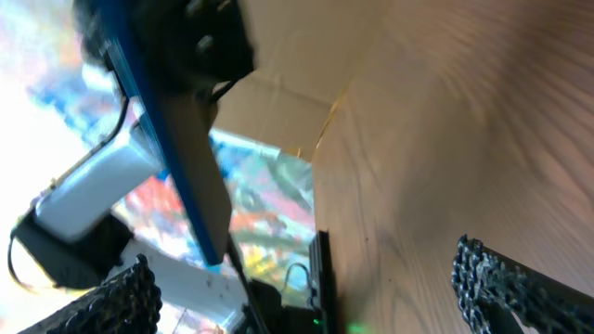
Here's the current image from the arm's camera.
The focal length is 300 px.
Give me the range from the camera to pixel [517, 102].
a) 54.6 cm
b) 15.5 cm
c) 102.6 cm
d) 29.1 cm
d
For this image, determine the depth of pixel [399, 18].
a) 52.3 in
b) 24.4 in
b
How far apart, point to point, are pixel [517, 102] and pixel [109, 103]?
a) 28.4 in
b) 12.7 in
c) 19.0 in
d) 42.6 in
d
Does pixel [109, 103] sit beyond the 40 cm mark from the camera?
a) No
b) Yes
b
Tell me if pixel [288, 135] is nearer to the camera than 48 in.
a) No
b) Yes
b
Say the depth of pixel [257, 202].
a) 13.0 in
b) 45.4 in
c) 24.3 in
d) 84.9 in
b
